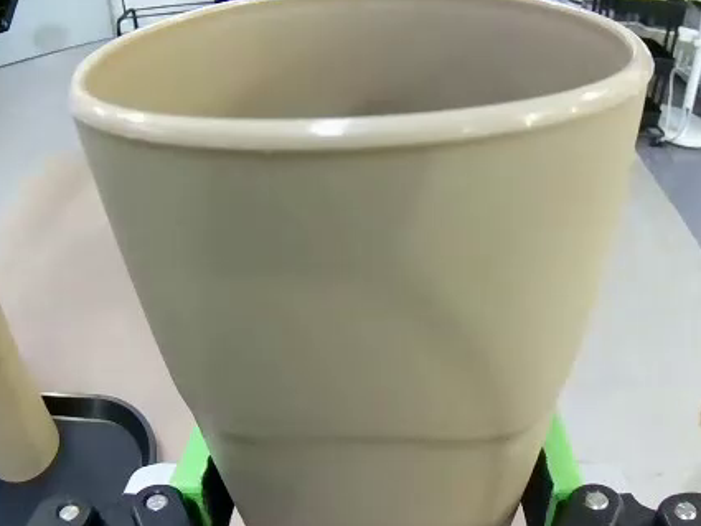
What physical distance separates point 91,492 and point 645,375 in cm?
150.8

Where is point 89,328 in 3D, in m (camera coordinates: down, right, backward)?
(0.059, -0.231, -0.494)

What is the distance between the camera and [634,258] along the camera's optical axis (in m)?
1.869

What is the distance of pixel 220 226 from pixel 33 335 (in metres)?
0.510

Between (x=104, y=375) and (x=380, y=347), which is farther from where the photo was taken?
(x=104, y=375)

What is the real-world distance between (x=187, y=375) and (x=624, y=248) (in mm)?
2066

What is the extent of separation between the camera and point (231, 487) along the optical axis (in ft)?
0.345

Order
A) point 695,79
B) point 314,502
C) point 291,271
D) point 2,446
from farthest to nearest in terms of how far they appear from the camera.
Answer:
point 695,79, point 2,446, point 314,502, point 291,271

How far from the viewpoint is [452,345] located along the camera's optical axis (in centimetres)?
7.0

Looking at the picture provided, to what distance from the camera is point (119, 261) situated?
56.5 cm

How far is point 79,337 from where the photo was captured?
486mm

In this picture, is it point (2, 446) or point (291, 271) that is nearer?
point (291, 271)

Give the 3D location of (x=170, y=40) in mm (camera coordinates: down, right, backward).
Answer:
(-38, -31, -94)

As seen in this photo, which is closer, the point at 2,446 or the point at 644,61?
the point at 644,61

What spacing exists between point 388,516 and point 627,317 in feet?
5.841

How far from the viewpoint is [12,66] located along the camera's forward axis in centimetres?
360.6

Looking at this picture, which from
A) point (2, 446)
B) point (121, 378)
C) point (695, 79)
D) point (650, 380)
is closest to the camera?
point (2, 446)

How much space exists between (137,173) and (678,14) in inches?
105.47

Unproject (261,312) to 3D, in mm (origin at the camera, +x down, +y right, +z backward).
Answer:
(6, -10, -67)

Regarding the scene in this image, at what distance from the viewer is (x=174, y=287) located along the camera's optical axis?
7.0 cm

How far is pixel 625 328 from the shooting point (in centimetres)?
162.9

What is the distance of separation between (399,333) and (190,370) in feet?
0.105

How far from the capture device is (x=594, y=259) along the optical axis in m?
0.075
